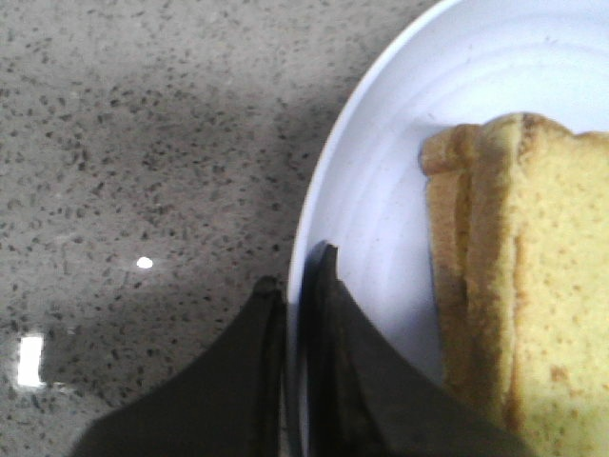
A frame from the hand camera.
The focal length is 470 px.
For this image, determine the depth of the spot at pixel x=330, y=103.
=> ~6.3 inches.
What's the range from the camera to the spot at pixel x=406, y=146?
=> ~6.3 inches.
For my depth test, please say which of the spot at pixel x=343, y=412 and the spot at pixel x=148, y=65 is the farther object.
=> The spot at pixel x=148, y=65.
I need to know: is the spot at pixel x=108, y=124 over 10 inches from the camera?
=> No.
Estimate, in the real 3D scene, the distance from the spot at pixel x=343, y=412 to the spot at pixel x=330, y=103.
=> ~4.3 inches.
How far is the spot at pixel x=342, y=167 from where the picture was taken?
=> ~5.6 inches.
